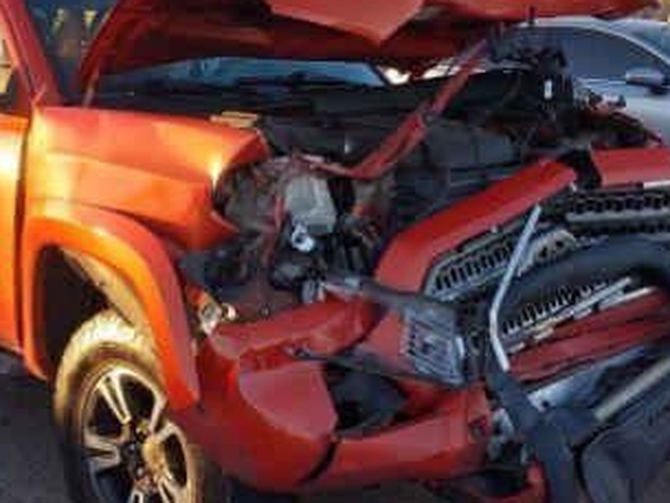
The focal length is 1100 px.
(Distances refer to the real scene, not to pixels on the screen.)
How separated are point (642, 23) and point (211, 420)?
848 centimetres

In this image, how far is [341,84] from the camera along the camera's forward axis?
14.2 ft

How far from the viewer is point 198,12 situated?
11.0ft

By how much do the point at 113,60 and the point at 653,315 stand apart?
6.14 ft

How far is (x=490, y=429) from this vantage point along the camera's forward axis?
2774 mm

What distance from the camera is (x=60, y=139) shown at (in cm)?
335

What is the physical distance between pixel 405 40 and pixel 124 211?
4.28ft

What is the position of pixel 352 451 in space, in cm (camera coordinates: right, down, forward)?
(4, 48, 268)

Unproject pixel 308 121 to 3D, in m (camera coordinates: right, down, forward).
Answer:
(-0.08, -0.40, 3.41)

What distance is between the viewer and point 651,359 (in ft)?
10.9

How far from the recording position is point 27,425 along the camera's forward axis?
4.58 metres

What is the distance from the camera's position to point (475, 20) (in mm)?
3372

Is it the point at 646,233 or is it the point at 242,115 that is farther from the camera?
the point at 646,233

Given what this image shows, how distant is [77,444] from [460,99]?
1660mm

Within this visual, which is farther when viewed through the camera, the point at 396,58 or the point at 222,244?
the point at 396,58

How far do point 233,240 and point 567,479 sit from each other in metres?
1.01

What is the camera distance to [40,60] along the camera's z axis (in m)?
3.66

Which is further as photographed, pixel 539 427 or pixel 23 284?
pixel 23 284

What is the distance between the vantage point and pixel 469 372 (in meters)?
2.78

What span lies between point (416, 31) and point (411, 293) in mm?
1195

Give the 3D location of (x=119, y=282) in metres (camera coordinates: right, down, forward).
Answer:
(-0.60, 0.09, 3.04)

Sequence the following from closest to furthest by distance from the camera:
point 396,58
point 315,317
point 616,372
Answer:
point 315,317 < point 616,372 < point 396,58

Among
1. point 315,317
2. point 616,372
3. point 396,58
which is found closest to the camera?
point 315,317
